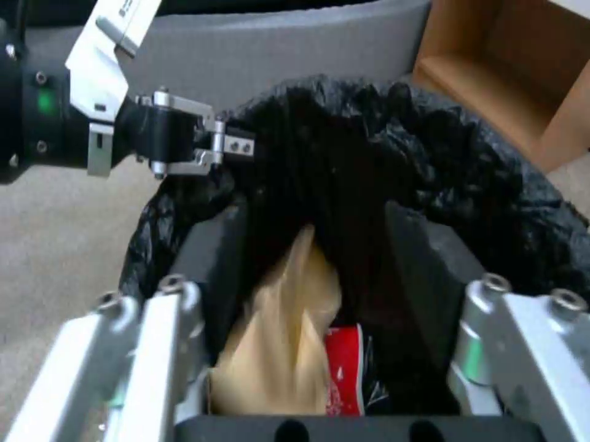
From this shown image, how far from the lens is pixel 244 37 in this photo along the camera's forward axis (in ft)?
2.123

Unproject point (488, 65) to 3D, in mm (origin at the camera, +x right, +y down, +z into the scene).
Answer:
(604, -367, 933)

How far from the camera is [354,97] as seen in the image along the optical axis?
263 mm

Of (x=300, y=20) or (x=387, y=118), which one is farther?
(x=300, y=20)

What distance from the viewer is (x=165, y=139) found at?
0.192 meters

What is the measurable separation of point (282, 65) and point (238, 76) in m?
0.105

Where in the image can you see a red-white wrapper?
(344,375)

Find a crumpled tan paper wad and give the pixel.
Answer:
[276,344]

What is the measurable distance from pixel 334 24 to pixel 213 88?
307 millimetres

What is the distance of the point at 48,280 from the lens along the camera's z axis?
1.560 ft

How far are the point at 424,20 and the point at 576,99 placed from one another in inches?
16.36

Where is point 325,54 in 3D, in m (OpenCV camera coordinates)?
(0.073, -0.310, 0.739)

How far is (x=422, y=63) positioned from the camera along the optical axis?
90.3 cm

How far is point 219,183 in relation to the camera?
9.91 inches

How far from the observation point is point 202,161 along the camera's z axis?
218 mm

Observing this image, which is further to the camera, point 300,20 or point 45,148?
point 300,20

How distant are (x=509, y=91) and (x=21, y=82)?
103.9 cm

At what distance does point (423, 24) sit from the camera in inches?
35.01

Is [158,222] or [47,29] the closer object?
[158,222]
